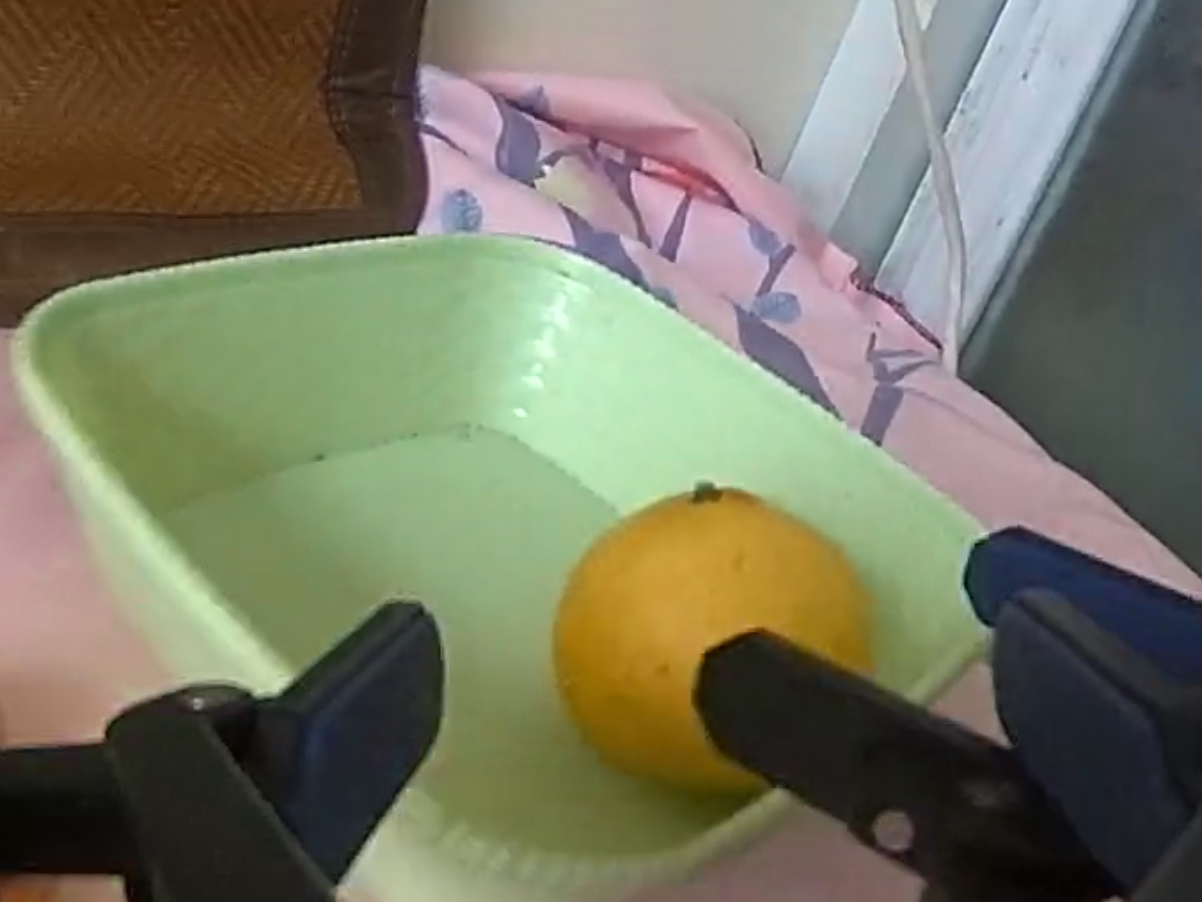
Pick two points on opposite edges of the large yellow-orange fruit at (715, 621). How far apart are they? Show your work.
True span ≈ 5.9 cm
Opposite edges: (597, 748), (807, 525)
Span in pixels = √((807 − 597)² + (748 − 525)²) = 306 px
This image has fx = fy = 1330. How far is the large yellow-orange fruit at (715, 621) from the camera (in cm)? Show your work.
Distance = focal length × true span ÷ span in pixels = 1330 × 5.9 ÷ 306 = 25.6 cm
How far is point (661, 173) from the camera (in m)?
0.558
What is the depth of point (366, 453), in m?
0.324
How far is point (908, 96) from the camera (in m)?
0.623
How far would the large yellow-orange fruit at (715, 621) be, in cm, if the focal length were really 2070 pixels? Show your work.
Distance = focal length × true span ÷ span in pixels = 2070 × 5.9 ÷ 306 = 39.9 cm
